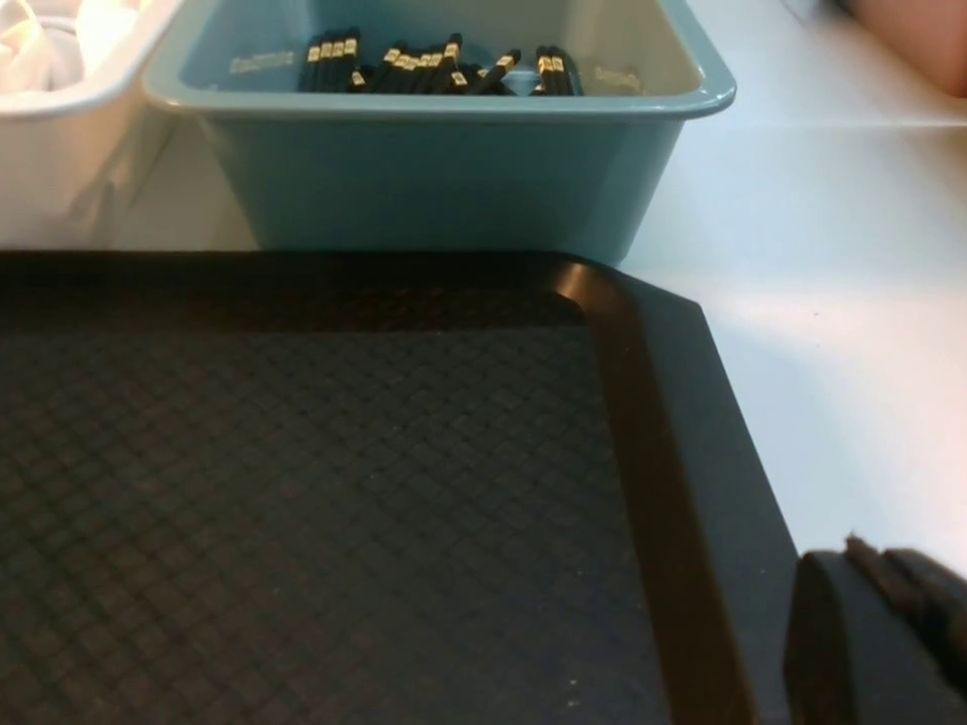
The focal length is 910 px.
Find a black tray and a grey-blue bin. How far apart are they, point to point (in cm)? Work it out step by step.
Black tray: at (282, 489), depth ≈ 30.0 cm
Grey-blue bin: at (363, 172), depth ≈ 35.9 cm
Difference in the image plane ≈ 11.9 cm
Depth difference = 35.9 - 30.0 = 5.9 cm
Distance = √(difference in the image plane² + depth difference²) = √(11.9² + 5.9²) = 13.3 cm
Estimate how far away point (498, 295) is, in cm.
38.6
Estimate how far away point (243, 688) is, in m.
0.244
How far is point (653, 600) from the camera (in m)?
0.266
